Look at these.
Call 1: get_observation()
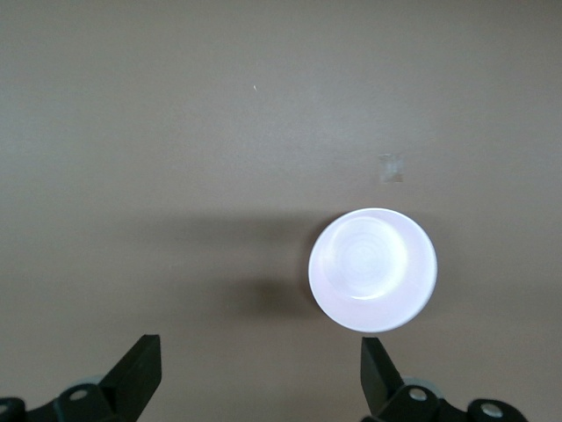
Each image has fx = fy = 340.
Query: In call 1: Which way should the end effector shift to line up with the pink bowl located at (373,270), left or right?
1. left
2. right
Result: 2.
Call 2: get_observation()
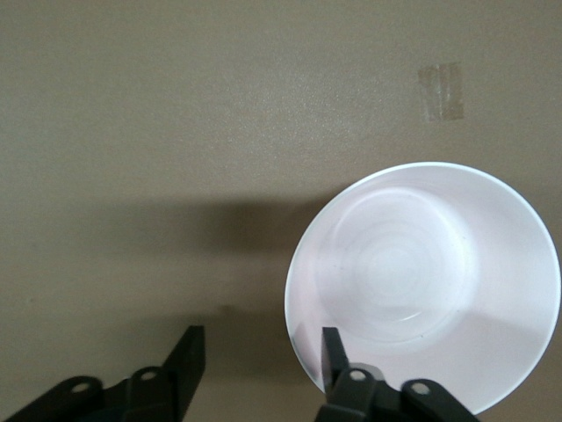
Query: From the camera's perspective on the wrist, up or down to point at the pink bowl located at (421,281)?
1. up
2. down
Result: 1.
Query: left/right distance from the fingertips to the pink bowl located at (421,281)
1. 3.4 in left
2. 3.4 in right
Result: 2.
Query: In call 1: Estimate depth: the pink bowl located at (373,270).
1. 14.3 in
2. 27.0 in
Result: 1.
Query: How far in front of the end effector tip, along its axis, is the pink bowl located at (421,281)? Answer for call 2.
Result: 1.0 in.
